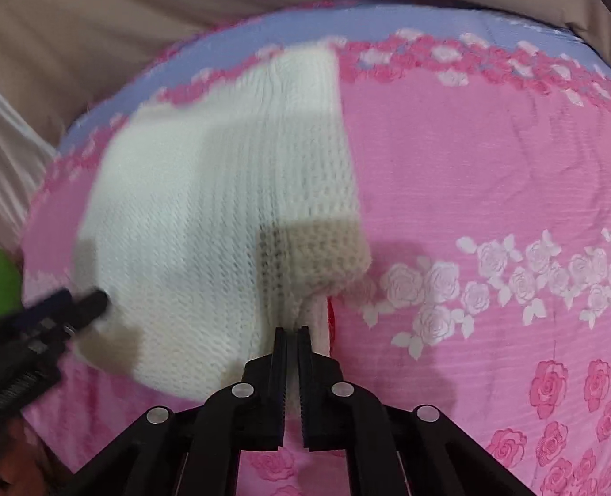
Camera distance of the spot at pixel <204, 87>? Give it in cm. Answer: Its depth is about 29.6 cm.
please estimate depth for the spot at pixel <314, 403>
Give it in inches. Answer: Roughly 2.7 in from the viewpoint.
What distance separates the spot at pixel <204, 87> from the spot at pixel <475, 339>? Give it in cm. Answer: Approximately 38.6 cm.
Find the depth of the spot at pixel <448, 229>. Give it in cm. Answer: 15.5 cm.
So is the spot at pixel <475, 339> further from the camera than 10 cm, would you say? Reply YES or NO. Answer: YES
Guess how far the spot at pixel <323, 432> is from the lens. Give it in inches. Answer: I'd estimate 2.4 in.
